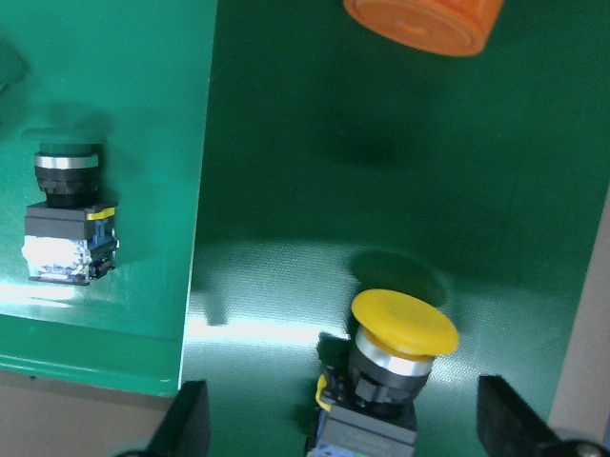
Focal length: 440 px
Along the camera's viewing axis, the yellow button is 15.3 cm out.
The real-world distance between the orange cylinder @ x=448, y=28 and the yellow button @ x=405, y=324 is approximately 9.4 cm.
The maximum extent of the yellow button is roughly 3.9 cm.
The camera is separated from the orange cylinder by 12.4 cm.
